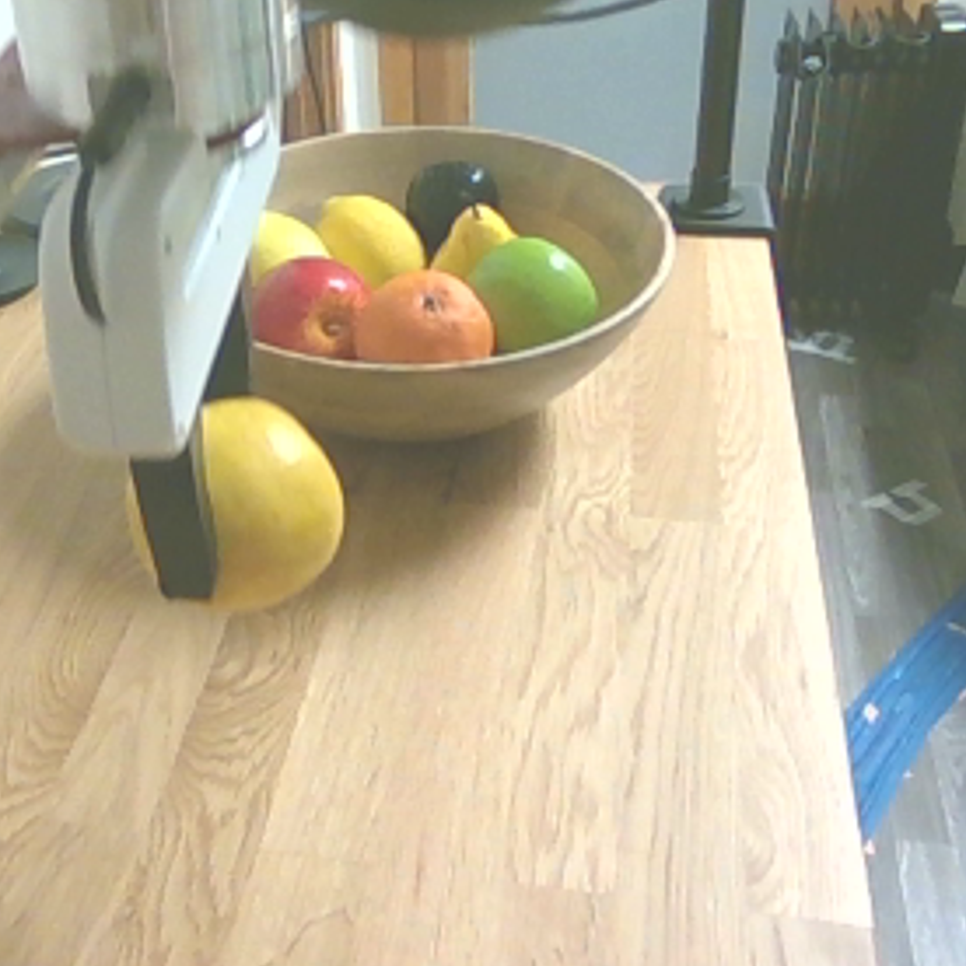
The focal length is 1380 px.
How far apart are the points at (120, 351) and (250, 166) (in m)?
0.134
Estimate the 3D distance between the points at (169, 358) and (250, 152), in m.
0.131
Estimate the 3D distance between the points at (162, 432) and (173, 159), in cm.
7.7
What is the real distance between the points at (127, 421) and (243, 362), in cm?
15.0
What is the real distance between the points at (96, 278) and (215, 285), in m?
0.079
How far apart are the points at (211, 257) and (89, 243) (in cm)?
7.9
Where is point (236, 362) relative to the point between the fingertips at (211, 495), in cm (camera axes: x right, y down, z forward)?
0.9, -5.0, 0.7
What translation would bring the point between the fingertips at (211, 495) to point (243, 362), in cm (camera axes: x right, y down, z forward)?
1.2, -5.0, 0.7
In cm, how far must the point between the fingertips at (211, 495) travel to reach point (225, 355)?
5.4
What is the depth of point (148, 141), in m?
0.401
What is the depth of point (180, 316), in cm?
39.1
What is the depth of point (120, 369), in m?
0.380
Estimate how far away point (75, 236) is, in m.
0.356
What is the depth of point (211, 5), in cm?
38.9
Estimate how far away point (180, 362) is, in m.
0.392
